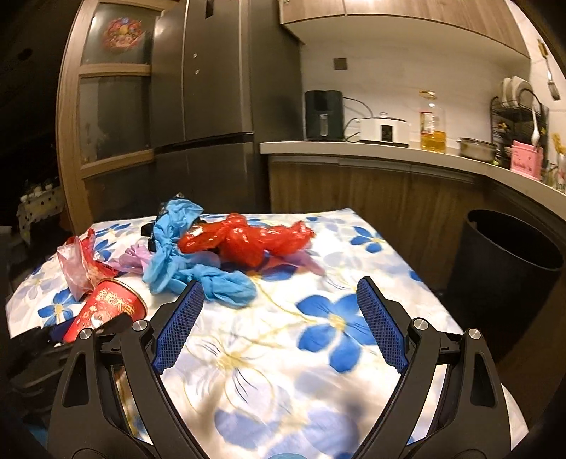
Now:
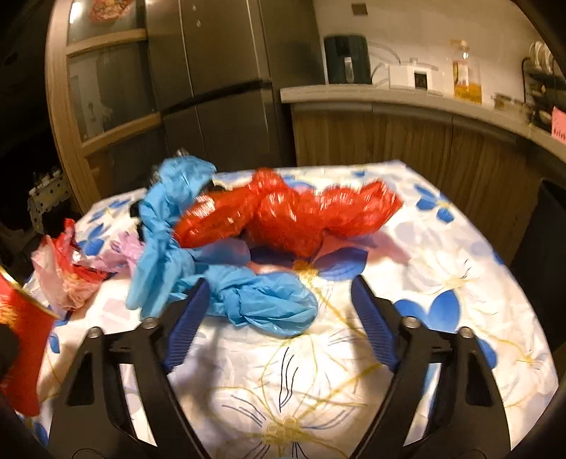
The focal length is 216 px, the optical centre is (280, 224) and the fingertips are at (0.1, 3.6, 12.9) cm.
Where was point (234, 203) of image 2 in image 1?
[213, 230]
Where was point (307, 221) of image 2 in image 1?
[254, 243]
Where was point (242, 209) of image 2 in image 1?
[217, 234]
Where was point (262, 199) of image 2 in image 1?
[230, 230]
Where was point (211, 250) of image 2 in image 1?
[197, 257]
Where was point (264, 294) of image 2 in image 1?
[225, 280]
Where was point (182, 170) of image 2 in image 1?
[182, 207]
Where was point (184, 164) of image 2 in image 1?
[182, 204]
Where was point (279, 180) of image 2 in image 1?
[242, 220]
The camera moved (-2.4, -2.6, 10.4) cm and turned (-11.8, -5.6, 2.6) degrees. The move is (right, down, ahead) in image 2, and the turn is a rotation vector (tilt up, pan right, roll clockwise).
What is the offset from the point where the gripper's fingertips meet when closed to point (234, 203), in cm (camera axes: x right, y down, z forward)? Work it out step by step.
In image 1: (213, 230)
Lens distortion: too large to triangulate
Depth ≈ 13.8 cm
Right of the camera = (x - centre x) * depth / focal length = (234 - 280) * 13.8 / 216 = -2.9 cm
Down from the camera = (y - centre y) * depth / focal length = (203 - 224) * 13.8 / 216 = -1.3 cm
Offset = (right, down, depth) - fingertips = (-2.9, -1.3, 13.8) - (0.1, 3.6, 12.9) = (-3.0, -4.9, 0.9) cm
If I closed now, would that point be between the fingertips? no
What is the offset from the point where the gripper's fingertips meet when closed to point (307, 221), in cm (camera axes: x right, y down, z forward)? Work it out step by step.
In image 1: (254, 243)
Lens distortion: small
Corrected for the turn = (254, 243) rotated by (11.8, 5.6, -2.6) degrees = (275, 199)
Shift in x = 275 - 307 = -32 px
Pixels from centre = 275 - 280 = -5 px
Depth = (focal length * move right - pixels from centre * move ahead) / shift = (216 * (-2.4) - (-5) * 10.4) / (-32) = (-518.4 - (-52)) / (-32) = -466.4 / (-32) = 14.6 cm
Right of the camera = (x - centre x) * depth / focal length = (307 - 280) * 14.6 / 216 = 1.8 cm
Down from the camera = (y - centre y) * depth / focal length = (221 - 224) * 14.6 / 216 = -0.2 cm
Offset = (right, down, depth) - fingertips = (1.8, -0.2, 14.6) - (0.1, 3.6, 12.9) = (1.7, -3.8, 1.7) cm
If I closed now, would that point be between the fingertips? no
